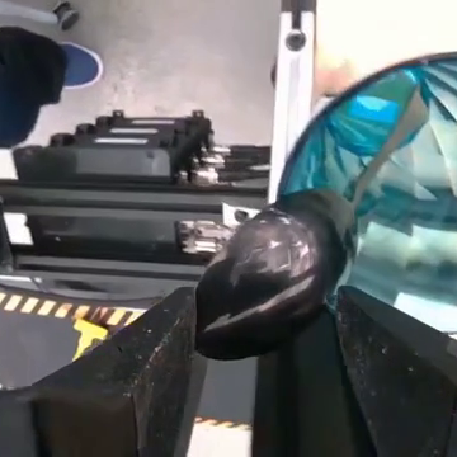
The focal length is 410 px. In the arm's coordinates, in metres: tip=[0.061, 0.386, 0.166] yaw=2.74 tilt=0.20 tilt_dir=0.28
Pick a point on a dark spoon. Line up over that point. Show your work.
Dark spoon: pixel (244, 306)
Spot straight below the gripper: (271, 301)
Gap right in the image ≈ -0.006 m
Gap up in the image ≈ 0.004 m
Image right, in the arm's axes = (cos(yaw), sin(yaw)) = (cos(2.74), sin(2.74)) = (-0.920, 0.391)
Image up, in the arm's axes = (-sin(yaw), cos(yaw)) = (-0.391, -0.920)
Move = gap right × image right + gap up × image up = -0.006 × (-0.920, 0.391) + 0.004 × (-0.391, -0.920) = (0.004, -0.006) m
Target = tip + move = (0.061, 0.386) + (0.004, -0.006) = (0.065, 0.380) m
Length of the move = √(0.004² + (-0.006)²) = 0.007 m
Already lined up (within 0.02 m)? 0.007 < 0.02, so yes
